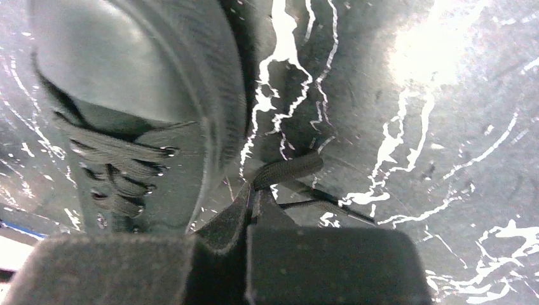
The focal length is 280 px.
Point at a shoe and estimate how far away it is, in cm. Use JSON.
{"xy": [137, 60], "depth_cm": 8.6}
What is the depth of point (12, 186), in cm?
29.0
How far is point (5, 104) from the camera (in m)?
0.197
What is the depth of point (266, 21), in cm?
11.2
